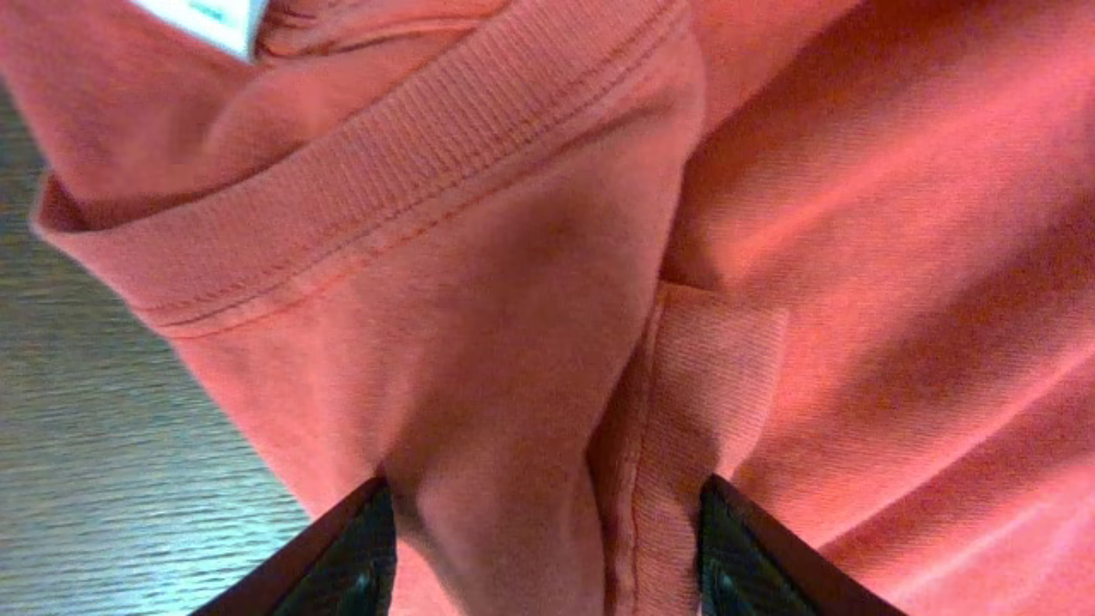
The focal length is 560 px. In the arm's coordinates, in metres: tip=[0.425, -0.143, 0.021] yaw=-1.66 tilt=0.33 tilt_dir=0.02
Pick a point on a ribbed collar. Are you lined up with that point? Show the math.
Ribbed collar: at (428, 154)
Spot straight below the gripper: (544, 504)
Gap right in the picture ≈ -0.018 m
Gap up in the picture ≈ 0.059 m
Picture right, in the arm's axes = (cos(yaw), sin(yaw)) = (cos(-1.66), sin(-1.66)) = (-0.089, -0.996)
Picture up, in the arm's axes = (-sin(yaw), cos(yaw)) = (0.996, -0.089)
Move = gap right × picture right + gap up × picture up = -0.018 × (-0.089, -0.996) + 0.059 × (0.996, -0.089) = (0.060, 0.013) m
New position = tip + move = (0.425, -0.143) + (0.060, 0.013) = (0.485, -0.130) m
Length of the move = √(0.060² + 0.013²) = 0.061 m
Lined up (within 0.02 m)? 0.061 ≥ 0.02, so no
